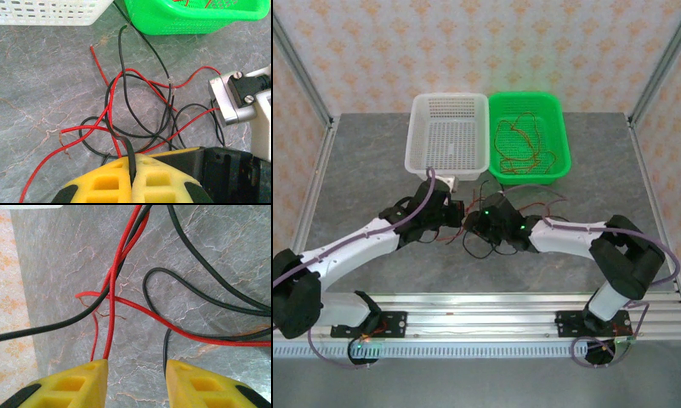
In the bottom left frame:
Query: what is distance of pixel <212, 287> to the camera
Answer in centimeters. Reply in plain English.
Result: From where the picture was taken, pixel <212, 287> is about 11.6 cm away.
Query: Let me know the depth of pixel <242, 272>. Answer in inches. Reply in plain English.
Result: The distance between the lens and pixel <242, 272> is 4.0 in.
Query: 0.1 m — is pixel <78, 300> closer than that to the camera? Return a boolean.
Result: false
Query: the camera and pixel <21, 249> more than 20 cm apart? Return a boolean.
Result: true
